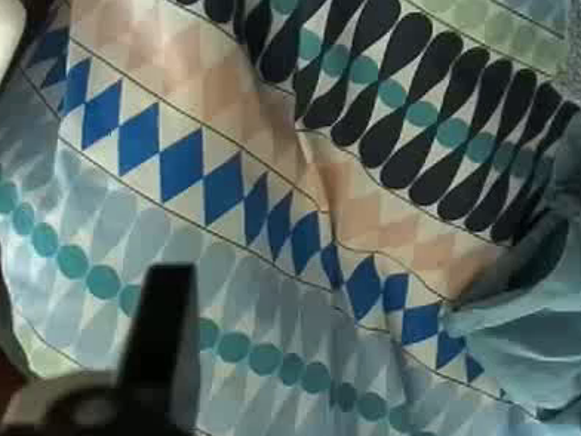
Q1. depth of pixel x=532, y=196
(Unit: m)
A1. 0.597 m

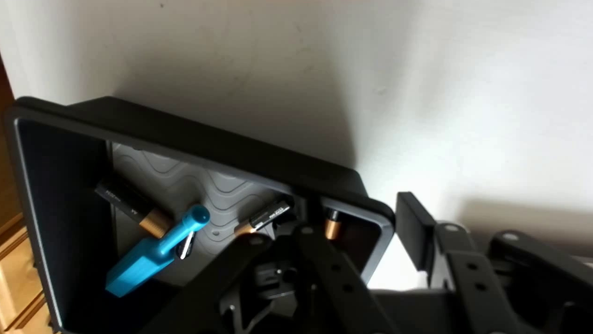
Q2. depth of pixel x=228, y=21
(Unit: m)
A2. 0.161 m

